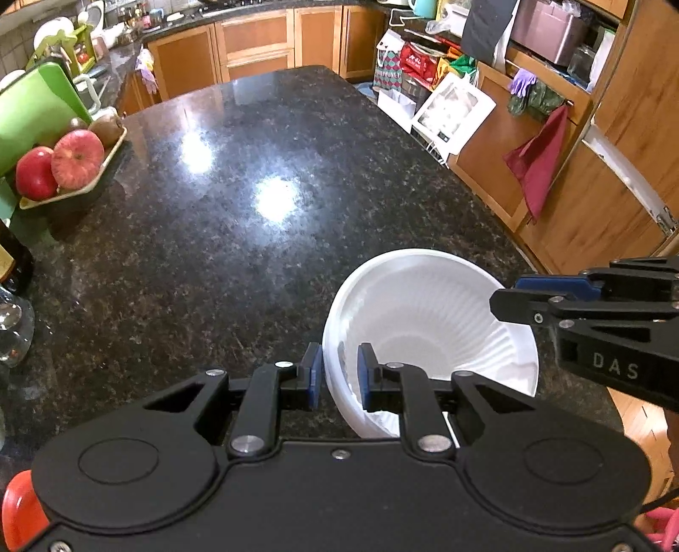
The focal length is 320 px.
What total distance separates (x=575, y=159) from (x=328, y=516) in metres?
1.491

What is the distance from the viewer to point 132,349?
218mm

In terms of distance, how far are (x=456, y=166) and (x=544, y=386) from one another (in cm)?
173.8

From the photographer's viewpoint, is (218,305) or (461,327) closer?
(461,327)

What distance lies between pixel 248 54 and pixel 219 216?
7.694ft

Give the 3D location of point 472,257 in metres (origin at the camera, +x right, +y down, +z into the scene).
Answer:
(0.123, -0.020, 0.286)

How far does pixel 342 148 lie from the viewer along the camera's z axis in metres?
0.361

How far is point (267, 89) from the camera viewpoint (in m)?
0.445

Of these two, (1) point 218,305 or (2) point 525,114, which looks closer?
(1) point 218,305

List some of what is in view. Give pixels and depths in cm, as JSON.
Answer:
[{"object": "black speckled stone worktop", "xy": [238, 212], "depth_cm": 29.9}, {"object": "white ribbed bowl", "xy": [429, 336], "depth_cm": 20.2}]

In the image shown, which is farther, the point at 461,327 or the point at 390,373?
the point at 461,327

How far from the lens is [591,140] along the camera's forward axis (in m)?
0.912

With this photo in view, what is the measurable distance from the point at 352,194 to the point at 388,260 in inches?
6.40

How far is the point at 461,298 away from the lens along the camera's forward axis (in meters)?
0.191

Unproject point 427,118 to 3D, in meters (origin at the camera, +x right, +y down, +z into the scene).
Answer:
(0.416, -0.795, 1.398)

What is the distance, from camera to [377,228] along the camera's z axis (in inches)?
11.70

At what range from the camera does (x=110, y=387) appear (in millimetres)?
199

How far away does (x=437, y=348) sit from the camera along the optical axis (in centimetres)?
20.2
